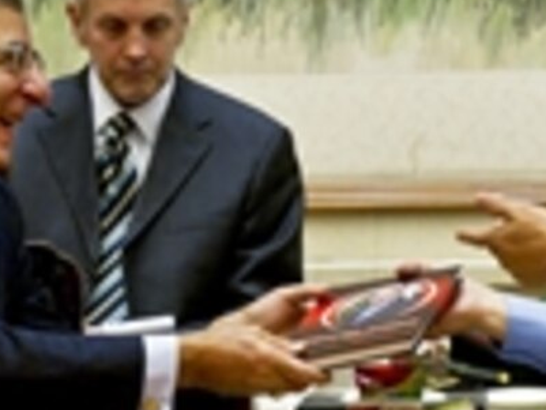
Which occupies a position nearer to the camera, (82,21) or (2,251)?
(2,251)

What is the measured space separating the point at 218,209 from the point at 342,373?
20.9 inches

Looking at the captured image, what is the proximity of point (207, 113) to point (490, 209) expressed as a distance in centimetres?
110

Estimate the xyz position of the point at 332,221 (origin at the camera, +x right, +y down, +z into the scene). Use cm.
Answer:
(15, 4, 501)

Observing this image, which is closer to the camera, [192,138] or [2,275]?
[2,275]

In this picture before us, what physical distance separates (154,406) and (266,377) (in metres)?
0.17

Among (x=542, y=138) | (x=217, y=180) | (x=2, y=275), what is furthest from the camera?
(x=542, y=138)

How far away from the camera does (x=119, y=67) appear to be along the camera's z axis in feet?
12.1

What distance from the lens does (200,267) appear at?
3592 millimetres

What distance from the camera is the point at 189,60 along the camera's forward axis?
5.04 meters

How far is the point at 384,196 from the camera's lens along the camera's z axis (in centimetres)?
495

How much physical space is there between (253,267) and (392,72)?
1.49m

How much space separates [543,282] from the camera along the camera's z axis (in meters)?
2.75

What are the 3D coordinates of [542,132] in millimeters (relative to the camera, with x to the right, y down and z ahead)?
(686, -184, 4976)

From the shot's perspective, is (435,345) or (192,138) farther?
(192,138)

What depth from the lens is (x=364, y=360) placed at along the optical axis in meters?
2.67

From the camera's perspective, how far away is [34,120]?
378 centimetres

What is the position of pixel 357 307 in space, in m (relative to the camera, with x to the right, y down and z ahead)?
(0.12, 0.14, 2.77)

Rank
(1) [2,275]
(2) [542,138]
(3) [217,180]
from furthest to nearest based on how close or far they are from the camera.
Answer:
(2) [542,138] > (3) [217,180] > (1) [2,275]

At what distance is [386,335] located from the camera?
265cm

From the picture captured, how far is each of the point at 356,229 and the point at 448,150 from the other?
0.31 m

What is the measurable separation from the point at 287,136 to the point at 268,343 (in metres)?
1.00

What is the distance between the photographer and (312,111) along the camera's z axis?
5.03 meters
